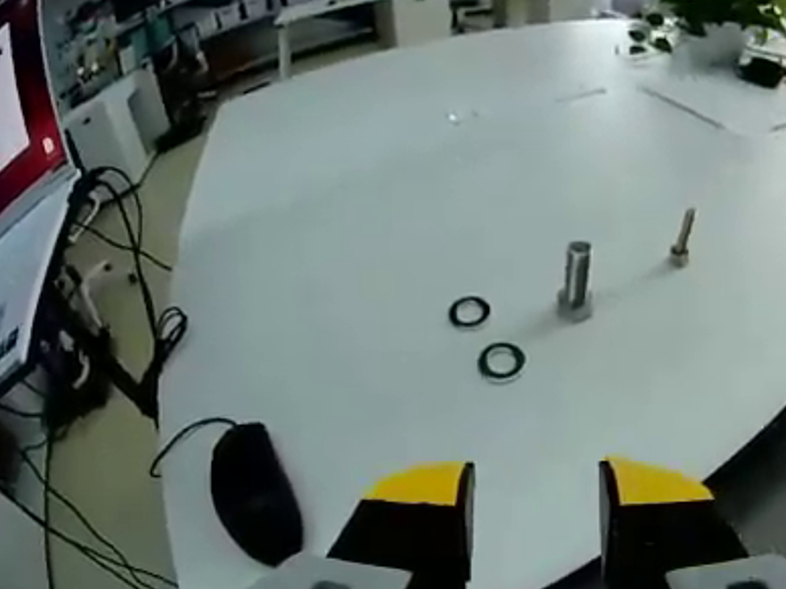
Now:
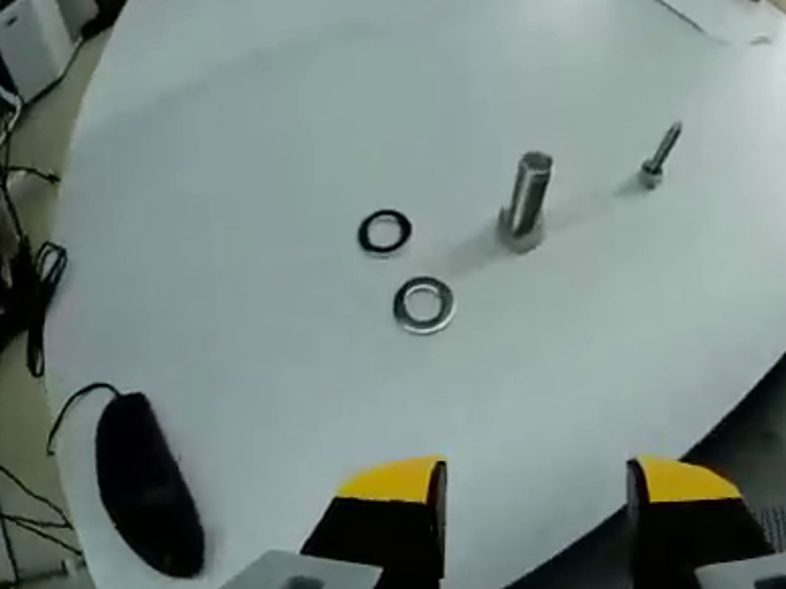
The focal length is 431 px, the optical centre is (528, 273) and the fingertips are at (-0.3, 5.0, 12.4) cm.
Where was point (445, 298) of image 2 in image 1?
[519, 357]
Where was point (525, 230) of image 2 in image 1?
[578, 303]
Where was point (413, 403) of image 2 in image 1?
[491, 434]
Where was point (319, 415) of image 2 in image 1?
[414, 443]
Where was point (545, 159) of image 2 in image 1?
[585, 245]
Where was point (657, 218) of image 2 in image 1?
[687, 292]
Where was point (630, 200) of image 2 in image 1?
[664, 278]
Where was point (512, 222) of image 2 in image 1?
[568, 298]
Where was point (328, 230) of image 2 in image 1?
[422, 311]
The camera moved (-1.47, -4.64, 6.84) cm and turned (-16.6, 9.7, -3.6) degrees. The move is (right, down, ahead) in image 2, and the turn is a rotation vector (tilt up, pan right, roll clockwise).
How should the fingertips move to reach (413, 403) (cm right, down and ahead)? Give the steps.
Same point in image 1: (491, 434)
Lens distortion: small
Corrected for the turn = (491, 434) rotated by (16.6, -9.7, 3.6) degrees = (414, 300)
Disparity in y = 300 − 403 = -103 px
Pixels from centre = 300 − 273 = 27 px
Depth = (focal length × move down − pixels from centre × move ahead) / disparity = (431 × (-4.64) − 27 × 6.84) / (-103) = (-1999.84 − 184.68) / (-103) = -2184.52 / (-103) = 21.2 cm
Right of the camera ≈ -6.0 cm
Down from the camera ≈ 6.8 cm
From the fingertips = (right, down, depth) − fingertips = (-6.0, 6.8, 21.2) − (-0.3, 5.0, 12.4) = (-5.7, 1.8, 8.8) cm
Would closing now pinch that exact spot? no
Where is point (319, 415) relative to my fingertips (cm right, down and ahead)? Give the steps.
Same point in image 1: (414, 443)
Lens distortion: large, but it mostly cancels out here
Corrected for the turn = (414, 443) rotated by (16.6, -9.7, 3.6) degrees = (335, 306)
Disparity in y = 306 − 415 = -109 px
Pixels from centre = 306 − 273 = 33 px
Depth = (focal length × move down − pixels from centre × move ahead) / disparity = (431 × (-4.64) − 33 × 6.84) / (-109) = (-1999.84 − 225.72) / (-109) = -2225.56 / (-109) = 20.4 cm
Right of the camera ≈ -11.2 cm
Down from the camera ≈ 7.7 cm
From the fingertips = (right, down, depth) − fingertips = (-11.2, 7.7, 20.4) − (-0.3, 5.0, 12.4) = (-10.9, 2.7, 8.0) cm
Would closing now pinch that exact spot? no
